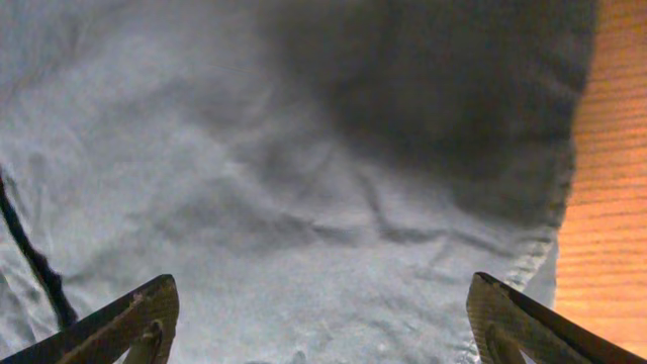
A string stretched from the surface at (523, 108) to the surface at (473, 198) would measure four centimetres.
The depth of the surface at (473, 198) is fourteen centimetres.
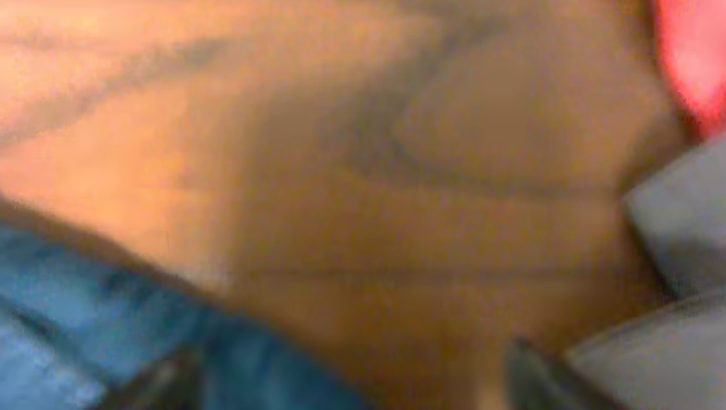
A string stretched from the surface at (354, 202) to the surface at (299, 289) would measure three centimetres.
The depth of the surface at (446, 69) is twelve centimetres.
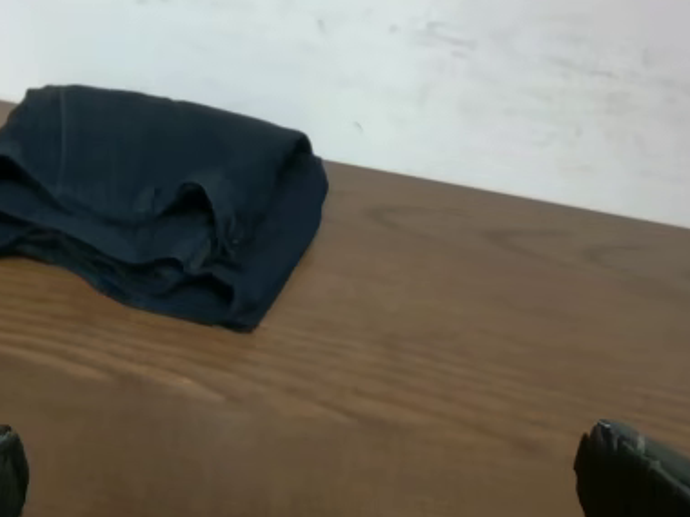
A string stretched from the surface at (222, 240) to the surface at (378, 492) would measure eighteen centimetres.
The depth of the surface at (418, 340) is forty centimetres.
